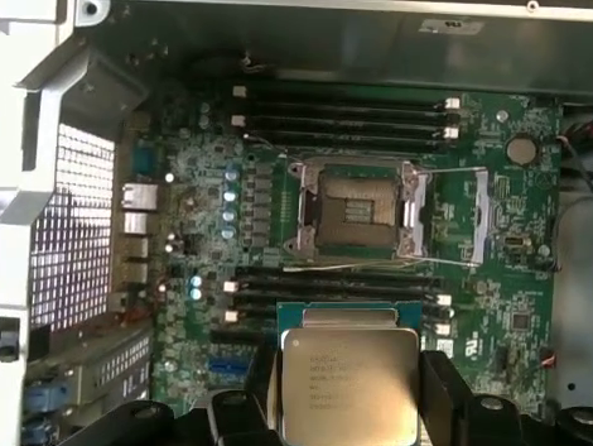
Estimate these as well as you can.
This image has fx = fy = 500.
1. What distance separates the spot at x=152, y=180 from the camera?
36.3 cm
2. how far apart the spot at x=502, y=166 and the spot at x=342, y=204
11.9 cm
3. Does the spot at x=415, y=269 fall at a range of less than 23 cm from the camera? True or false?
false
